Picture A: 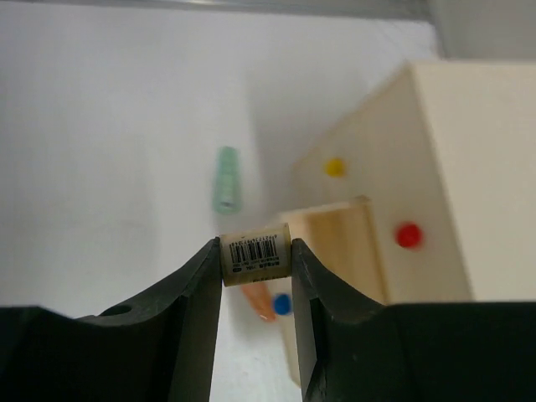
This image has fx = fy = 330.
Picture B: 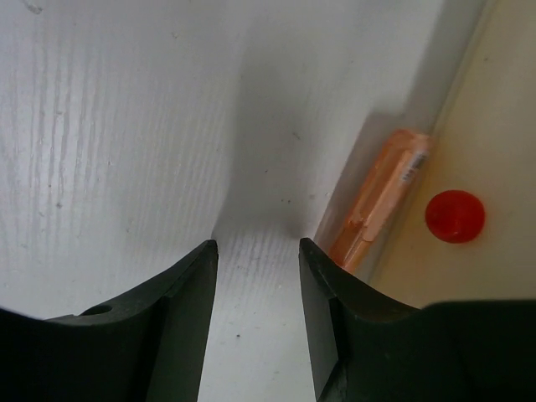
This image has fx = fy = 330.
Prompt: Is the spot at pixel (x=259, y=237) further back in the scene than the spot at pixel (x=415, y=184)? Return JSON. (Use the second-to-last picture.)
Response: {"value": false}

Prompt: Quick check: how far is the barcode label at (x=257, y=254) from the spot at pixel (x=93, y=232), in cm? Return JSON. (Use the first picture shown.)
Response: {"value_cm": 28.9}

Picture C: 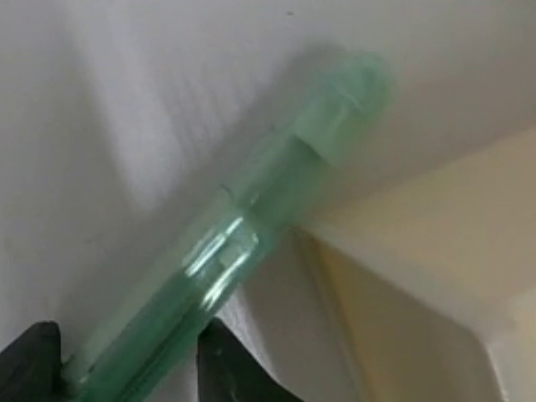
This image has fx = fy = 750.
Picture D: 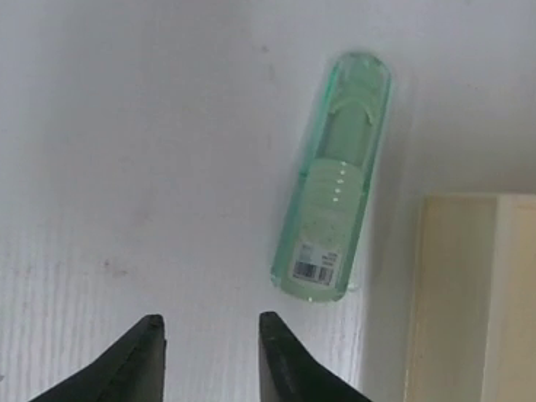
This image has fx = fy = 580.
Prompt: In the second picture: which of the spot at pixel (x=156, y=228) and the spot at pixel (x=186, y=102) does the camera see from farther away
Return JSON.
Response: {"value": "spot at pixel (x=156, y=228)"}

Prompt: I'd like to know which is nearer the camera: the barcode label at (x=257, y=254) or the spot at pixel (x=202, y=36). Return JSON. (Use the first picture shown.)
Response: {"value": "barcode label at (x=257, y=254)"}

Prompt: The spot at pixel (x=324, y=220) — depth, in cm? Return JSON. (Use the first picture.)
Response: {"value_cm": 31.7}

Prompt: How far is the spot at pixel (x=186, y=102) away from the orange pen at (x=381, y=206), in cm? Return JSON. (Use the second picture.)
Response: {"value_cm": 8.9}

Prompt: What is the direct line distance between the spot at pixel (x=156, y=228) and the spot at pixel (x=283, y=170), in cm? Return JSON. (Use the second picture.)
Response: {"value_cm": 6.2}

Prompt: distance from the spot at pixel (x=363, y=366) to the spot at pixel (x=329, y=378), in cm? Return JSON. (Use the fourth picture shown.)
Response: {"value_cm": 12.1}

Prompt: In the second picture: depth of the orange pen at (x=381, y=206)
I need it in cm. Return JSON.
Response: {"value_cm": 13.8}

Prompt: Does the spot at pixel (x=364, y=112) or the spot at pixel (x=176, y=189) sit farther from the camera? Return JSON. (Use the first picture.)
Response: {"value": "spot at pixel (x=176, y=189)"}

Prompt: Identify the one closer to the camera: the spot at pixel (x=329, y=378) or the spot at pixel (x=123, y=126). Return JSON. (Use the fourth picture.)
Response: {"value": "spot at pixel (x=329, y=378)"}

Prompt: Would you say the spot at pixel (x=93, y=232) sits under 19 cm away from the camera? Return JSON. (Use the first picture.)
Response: {"value": false}

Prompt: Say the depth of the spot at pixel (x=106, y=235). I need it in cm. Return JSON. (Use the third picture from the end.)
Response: {"value_cm": 14.4}

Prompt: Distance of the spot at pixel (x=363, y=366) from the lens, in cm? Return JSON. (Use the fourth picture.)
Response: {"value_cm": 21.2}

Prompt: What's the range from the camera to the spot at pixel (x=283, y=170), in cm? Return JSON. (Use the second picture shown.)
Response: {"value_cm": 14.2}

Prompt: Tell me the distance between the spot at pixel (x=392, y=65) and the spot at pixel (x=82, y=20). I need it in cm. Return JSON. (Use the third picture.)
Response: {"value_cm": 6.1}

